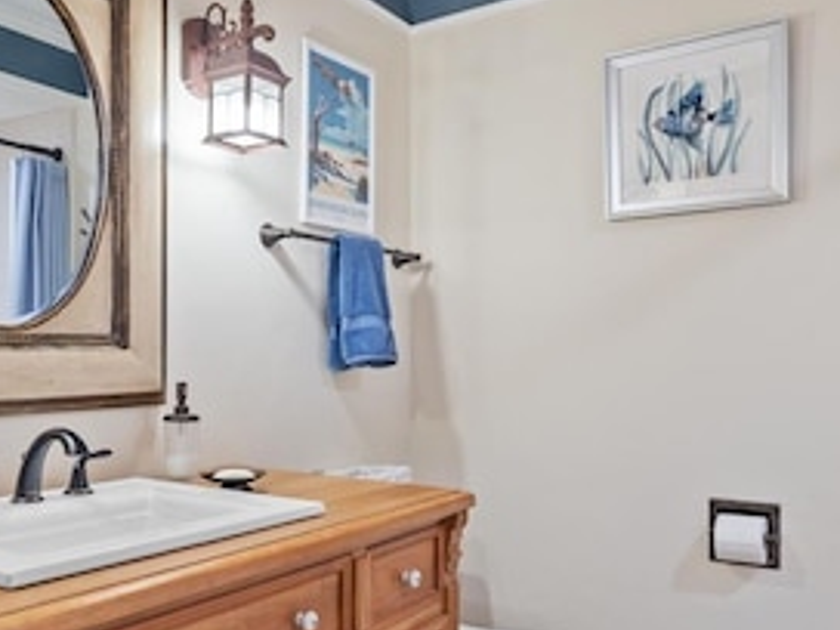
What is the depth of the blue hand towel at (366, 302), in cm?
243.6
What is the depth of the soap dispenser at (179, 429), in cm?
193.5
